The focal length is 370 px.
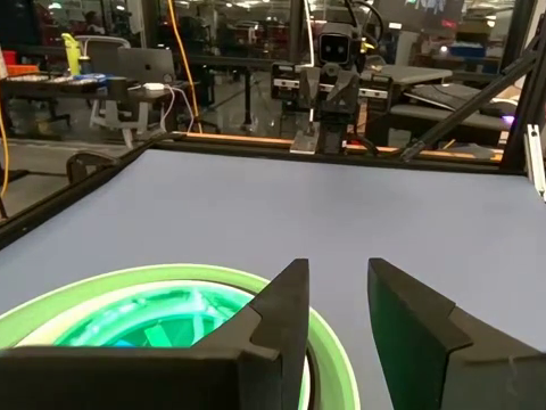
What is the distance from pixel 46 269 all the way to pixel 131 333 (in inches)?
6.95

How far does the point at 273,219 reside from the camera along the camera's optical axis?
0.508 m

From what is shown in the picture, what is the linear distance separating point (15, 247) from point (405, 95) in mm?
1015

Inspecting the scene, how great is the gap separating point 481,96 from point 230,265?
59.2 cm

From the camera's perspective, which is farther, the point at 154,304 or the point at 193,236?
the point at 193,236

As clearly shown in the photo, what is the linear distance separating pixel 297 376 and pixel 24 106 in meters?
4.514

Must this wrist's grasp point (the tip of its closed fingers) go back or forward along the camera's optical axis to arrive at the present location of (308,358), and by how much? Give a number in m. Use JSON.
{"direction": "forward", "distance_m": 0.150}

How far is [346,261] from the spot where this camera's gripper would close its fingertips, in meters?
0.321

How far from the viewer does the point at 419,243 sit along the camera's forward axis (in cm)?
45.9

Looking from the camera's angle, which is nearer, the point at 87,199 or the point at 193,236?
the point at 193,236

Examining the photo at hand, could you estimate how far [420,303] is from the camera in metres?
0.074

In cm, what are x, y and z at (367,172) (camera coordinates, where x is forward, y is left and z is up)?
(70.5, -18.6, 6.3)

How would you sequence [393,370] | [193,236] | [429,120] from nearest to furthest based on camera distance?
[393,370]
[193,236]
[429,120]

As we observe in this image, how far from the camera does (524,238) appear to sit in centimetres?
48.0

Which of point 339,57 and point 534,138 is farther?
point 534,138

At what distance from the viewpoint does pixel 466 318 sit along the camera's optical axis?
6.7cm

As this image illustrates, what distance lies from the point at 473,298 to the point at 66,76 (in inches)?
96.47

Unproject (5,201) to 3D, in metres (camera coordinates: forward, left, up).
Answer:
(2.565, 1.766, 0.025)

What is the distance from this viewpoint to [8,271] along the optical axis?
0.387m

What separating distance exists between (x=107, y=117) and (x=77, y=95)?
944 mm

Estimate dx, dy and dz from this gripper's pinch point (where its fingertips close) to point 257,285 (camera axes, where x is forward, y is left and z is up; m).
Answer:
(0.207, 0.031, -0.048)

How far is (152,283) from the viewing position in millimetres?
312

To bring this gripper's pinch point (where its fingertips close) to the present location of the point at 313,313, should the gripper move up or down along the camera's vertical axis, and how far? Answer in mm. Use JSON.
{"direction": "down", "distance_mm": 64}

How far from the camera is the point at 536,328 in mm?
329

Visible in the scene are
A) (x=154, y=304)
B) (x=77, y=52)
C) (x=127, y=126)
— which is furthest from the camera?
(x=127, y=126)

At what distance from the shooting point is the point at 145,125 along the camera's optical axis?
2.760m

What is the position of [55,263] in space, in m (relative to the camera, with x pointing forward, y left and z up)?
(0.401, 0.227, -0.061)
